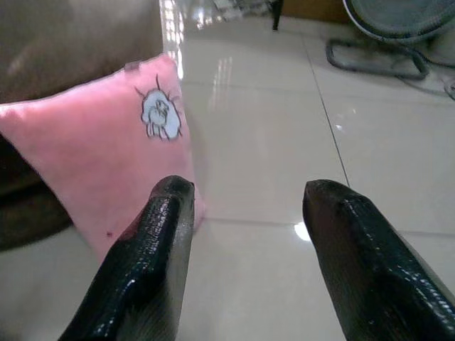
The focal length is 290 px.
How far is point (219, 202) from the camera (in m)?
0.700
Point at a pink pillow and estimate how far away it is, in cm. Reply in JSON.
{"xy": [102, 140], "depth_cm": 39.0}
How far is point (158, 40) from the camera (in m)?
0.682
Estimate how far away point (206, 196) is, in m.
0.708
